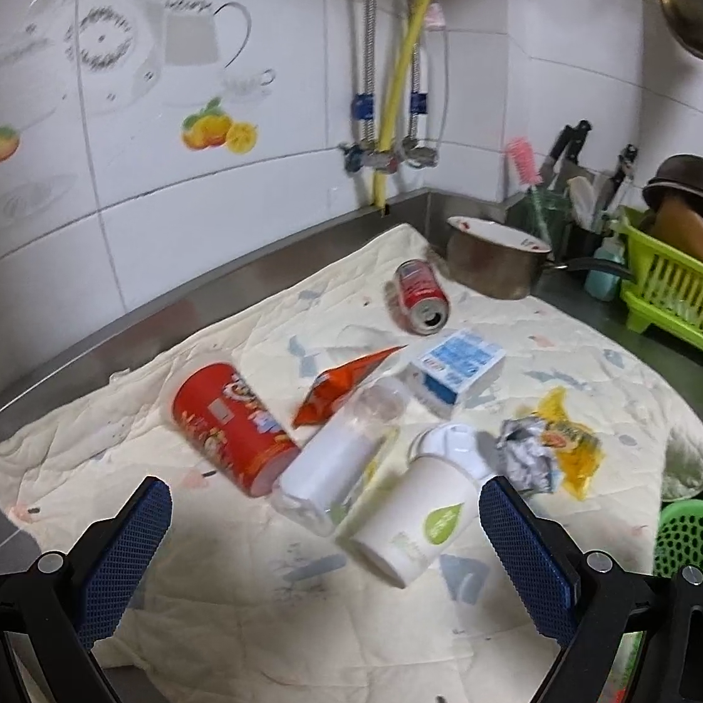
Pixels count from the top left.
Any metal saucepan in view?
Yes.
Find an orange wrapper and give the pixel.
(345, 384)
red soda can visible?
Yes.
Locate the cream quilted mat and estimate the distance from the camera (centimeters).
(260, 644), 21.6 cm
